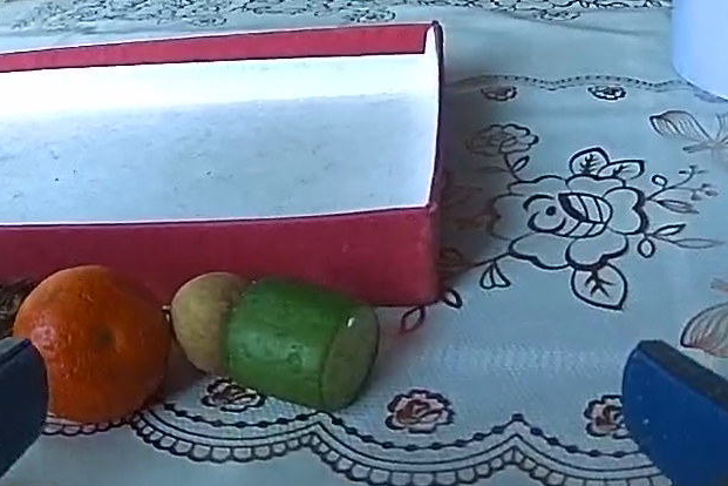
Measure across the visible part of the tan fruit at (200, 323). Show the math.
Physical size ≈ 2.5 cm
Edge pixels: (190, 360), (216, 272)
Size in the image = √((216 − 190)² + (360 − 272)²) = 92 px
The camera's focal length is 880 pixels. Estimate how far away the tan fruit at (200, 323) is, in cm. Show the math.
Depth = focal length × physical size / size in the image = 880 × 2.5 / 92 = 23.9 cm
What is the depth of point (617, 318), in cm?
24.7
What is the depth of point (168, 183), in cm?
36.2
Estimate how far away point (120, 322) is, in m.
0.223
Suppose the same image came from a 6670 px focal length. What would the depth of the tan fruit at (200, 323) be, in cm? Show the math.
Depth = focal length × physical size / size in the image = 6670 × 2.5 / 92 = 181.2 cm
